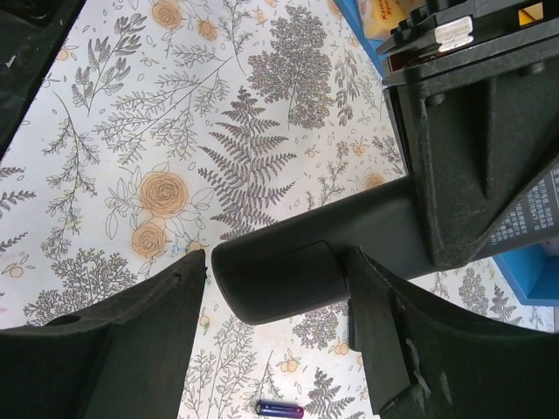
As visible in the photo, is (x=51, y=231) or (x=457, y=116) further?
(x=51, y=231)

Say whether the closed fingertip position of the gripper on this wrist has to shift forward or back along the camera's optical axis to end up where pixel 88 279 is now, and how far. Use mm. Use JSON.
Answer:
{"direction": "forward", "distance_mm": 105}

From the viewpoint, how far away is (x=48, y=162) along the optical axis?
257mm

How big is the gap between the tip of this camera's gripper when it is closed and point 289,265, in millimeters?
7

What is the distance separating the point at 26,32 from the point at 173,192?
168 mm

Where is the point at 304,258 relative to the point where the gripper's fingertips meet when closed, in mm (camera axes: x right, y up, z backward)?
(12, -1, -1)

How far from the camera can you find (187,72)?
32.0 centimetres

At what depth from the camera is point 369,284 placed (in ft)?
0.373

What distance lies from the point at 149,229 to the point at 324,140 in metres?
0.206

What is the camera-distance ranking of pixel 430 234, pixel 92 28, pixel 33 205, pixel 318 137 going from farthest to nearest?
1. pixel 318 137
2. pixel 92 28
3. pixel 33 205
4. pixel 430 234

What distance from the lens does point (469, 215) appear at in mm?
133

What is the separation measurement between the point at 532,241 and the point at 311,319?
22.3 centimetres

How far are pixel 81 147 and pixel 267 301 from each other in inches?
8.23

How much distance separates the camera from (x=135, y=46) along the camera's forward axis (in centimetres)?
30.3

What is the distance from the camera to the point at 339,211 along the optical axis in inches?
5.96

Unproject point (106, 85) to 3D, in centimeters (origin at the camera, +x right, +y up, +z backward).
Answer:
(-14.6, 10.8, -28.6)

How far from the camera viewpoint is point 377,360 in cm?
10.5

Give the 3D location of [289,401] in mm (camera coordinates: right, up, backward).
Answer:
(9, -169, -305)

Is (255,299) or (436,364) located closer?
(436,364)

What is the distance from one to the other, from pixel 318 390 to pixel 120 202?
0.244m

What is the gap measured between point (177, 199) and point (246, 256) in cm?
15.9

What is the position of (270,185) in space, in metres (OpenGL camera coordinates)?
(-0.009, 0.027, -0.337)

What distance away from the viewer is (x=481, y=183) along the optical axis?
5.02 inches

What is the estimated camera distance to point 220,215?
310mm

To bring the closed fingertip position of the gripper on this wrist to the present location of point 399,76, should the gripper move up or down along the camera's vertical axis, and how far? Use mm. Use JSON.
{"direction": "up", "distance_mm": 63}

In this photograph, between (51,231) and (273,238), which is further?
(51,231)

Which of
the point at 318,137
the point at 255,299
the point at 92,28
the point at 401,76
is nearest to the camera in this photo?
the point at 401,76
